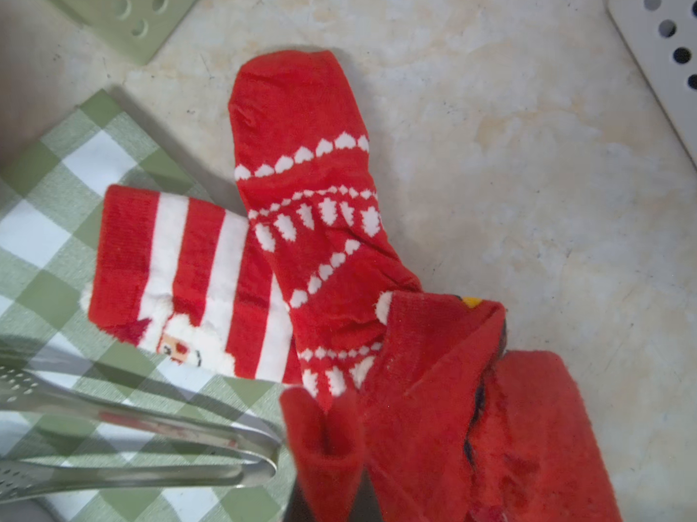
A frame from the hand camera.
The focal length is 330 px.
what is distance between the heart-patterned sock near (311, 182) and the striped Santa sock near (185, 283)
Use mm. Answer in JSON.
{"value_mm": 78}

Can I get the width of the striped Santa sock near (185, 283)? Use mm. Answer in JSON.
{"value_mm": 90}

Say the depth of the heart-patterned sock near (311, 182). Use mm. Answer in JSON.
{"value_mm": 166}

